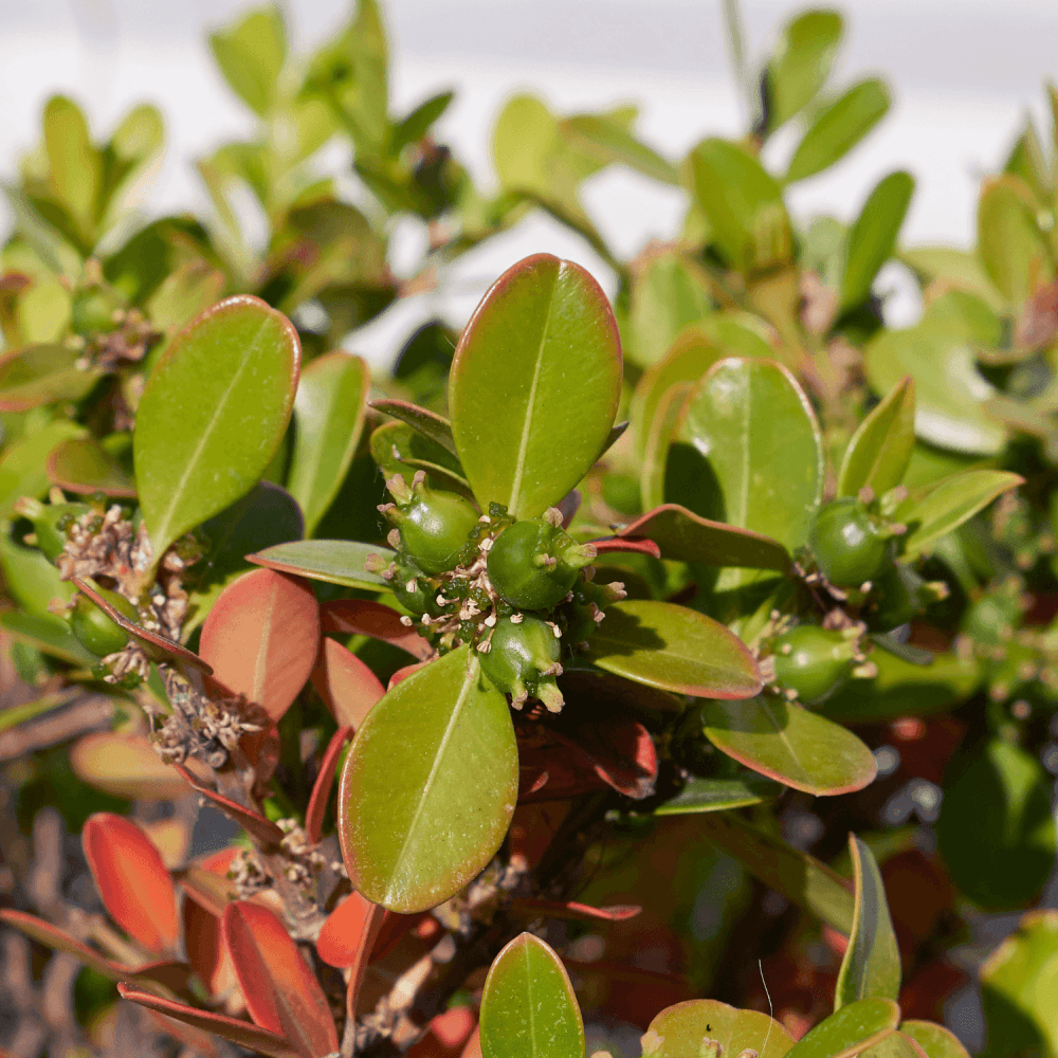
| the green leaf located at (427, 786) grasp width (mm) | 14 |
| the reddish leaf located at (263, 638) breadth (mm) | 10 |
| the cluster of green fruit located at (493, 585) width across (mm) | 19 |
| camera-to-reddish leaf located at (263, 638) distance (mm) | 131 |
| the green leaf located at (427, 786) len (mm) | 21 |
| range the reddish leaf located at (263, 638) to the seed pod with stigma located at (536, 562) (mm) | 32 |
| measured depth of the green leaf located at (427, 786) (mm) | 117 |
